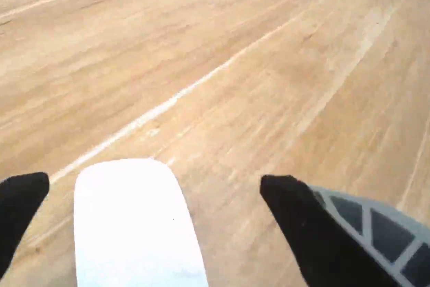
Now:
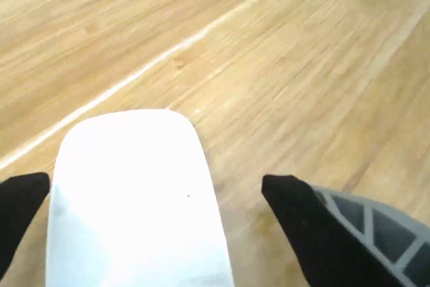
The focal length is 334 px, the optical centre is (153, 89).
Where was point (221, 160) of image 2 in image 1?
[191, 195]
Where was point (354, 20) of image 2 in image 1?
[283, 94]
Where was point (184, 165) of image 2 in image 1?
[168, 199]
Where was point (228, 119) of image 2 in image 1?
[193, 166]
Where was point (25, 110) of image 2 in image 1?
[36, 157]
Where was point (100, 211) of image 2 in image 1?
[112, 231]
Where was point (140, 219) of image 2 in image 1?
[140, 235]
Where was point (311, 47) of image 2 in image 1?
[252, 114]
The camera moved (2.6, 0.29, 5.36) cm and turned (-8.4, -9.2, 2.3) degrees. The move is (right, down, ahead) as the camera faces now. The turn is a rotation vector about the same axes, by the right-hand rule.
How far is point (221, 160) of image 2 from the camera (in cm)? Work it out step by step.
Match in image 1: (191, 195)
Lens distortion: small
Without the rotation = (191, 195) rotated by (8.4, 9.2, -2.3) degrees = (248, 143)
Shift in x = 248 - 221 = 27 px
Pixels from centre = 248 - 153 = 95 px
Depth = (focal length * move right - pixels from centre * move ahead) / shift = (334 * 2.6 - 95 * 5.36) / 27 = (868.4 - 509.2) / 27 = 359.2 / 27 = 13.3 cm
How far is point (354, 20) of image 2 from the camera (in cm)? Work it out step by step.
Match in image 1: (283, 94)
Lens distortion: too large to triangulate
Estimated depth ≈ 19.7 cm
